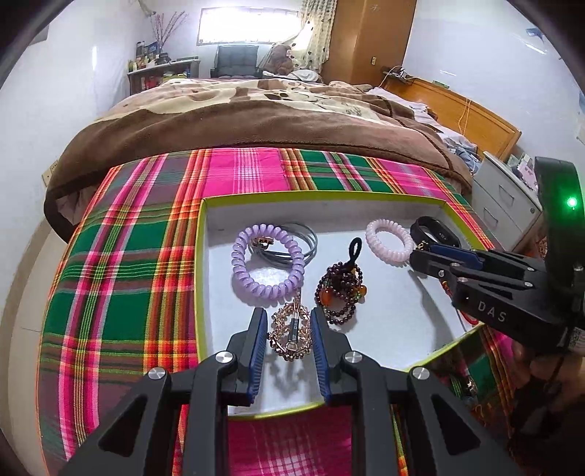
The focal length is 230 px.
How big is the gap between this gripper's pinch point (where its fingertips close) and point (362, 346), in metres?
0.054

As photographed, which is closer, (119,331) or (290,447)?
(290,447)

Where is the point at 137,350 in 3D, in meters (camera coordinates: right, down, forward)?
(-0.097, 0.060, 0.109)

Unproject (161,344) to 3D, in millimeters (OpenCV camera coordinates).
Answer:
(-81, 55, 117)

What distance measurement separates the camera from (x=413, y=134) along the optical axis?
767mm

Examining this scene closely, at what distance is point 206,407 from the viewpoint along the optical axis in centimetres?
5.1

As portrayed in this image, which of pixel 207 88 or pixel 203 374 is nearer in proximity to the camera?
pixel 203 374

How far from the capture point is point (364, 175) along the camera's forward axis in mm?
292

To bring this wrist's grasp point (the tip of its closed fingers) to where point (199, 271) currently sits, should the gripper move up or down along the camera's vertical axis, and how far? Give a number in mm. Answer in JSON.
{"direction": "up", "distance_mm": 26}

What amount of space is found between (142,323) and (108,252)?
82mm

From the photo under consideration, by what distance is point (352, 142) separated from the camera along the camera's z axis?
611 mm

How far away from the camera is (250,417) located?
0.075m

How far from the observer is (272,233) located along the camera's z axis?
0.162m

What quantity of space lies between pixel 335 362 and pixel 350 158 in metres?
0.324

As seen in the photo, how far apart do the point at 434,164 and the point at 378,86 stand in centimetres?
148.7

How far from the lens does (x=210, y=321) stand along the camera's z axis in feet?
0.433

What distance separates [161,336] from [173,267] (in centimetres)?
5.5

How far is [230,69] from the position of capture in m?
1.737

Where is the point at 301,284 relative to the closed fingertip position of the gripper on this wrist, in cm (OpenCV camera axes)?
(0.9, -1.5, 3.0)

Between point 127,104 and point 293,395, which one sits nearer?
point 293,395

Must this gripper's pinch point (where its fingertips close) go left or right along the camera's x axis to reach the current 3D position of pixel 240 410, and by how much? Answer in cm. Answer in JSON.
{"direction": "left", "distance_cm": 2.7}

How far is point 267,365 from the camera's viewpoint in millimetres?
120

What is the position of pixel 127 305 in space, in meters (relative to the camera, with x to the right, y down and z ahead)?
(-0.116, 0.035, 0.127)

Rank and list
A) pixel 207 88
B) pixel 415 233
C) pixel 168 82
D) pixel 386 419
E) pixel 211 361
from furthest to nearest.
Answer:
pixel 168 82, pixel 207 88, pixel 415 233, pixel 211 361, pixel 386 419

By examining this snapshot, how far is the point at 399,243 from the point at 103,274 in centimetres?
27.2

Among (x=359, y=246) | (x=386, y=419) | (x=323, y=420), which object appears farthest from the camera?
(x=359, y=246)

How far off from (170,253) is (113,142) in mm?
550
